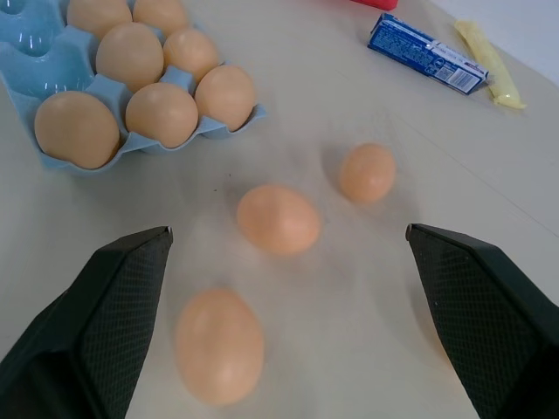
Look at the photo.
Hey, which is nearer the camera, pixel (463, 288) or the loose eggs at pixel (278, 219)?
Pixel (463, 288)
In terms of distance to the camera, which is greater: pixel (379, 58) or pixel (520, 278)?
Pixel (379, 58)
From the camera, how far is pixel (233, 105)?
Approximately 8.5 inches
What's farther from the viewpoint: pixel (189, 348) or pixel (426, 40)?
Pixel (426, 40)
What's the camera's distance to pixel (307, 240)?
Approximately 6.9 inches
